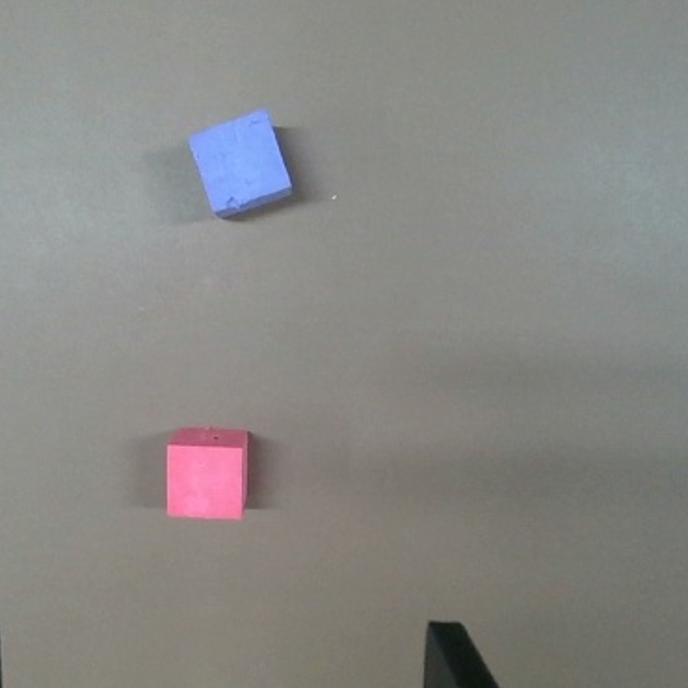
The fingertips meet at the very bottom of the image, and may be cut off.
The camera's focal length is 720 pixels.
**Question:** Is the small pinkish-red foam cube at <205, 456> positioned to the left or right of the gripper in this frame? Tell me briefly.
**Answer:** Pretty sure it's left.

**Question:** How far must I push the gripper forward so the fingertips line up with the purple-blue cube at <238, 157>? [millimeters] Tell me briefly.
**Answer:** Something like 379 mm.

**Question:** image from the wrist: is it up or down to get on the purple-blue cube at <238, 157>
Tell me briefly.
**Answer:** The gripper should go up.

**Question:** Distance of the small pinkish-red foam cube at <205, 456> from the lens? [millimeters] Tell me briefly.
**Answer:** That's 563 mm.

